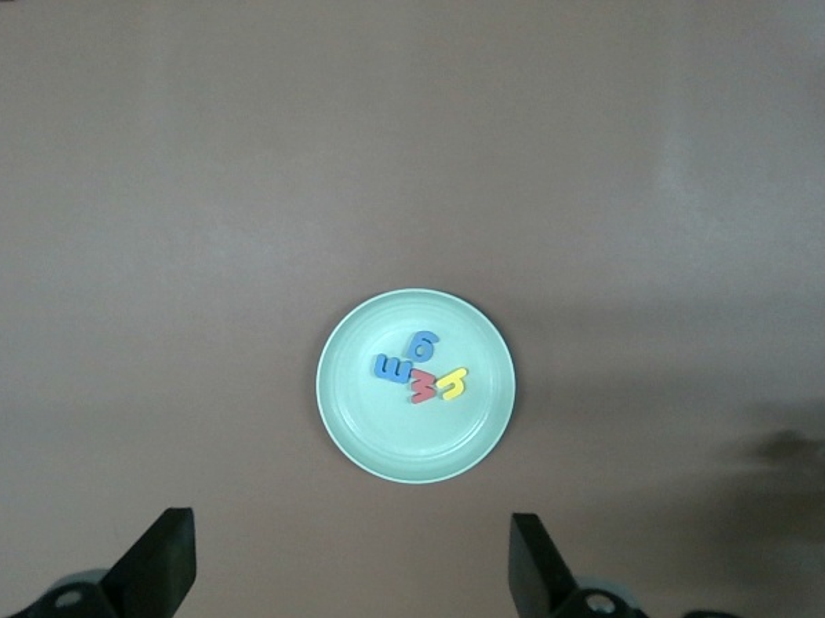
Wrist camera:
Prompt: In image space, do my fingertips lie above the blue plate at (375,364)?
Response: No.

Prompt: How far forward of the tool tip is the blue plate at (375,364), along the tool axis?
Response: 39.3 centimetres.

